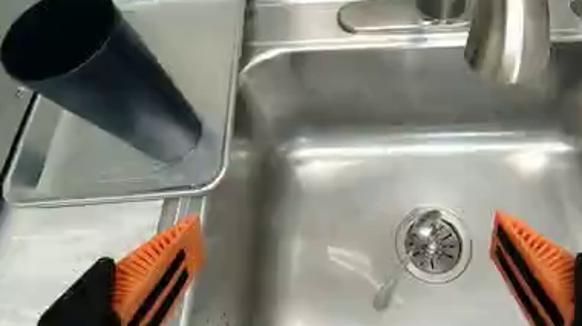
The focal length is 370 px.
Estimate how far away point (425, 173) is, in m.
0.602
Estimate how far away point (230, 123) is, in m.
0.392
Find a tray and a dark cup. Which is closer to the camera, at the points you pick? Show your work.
Tray: pixel (187, 16), depth ≈ 50.1 cm
Dark cup: pixel (72, 48), depth ≈ 31.0 cm
Compare the depths: 31.0 < 50.1
Answer: dark cup
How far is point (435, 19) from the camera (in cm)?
45.1
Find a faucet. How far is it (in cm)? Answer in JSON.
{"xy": [507, 46], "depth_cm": 21.7}
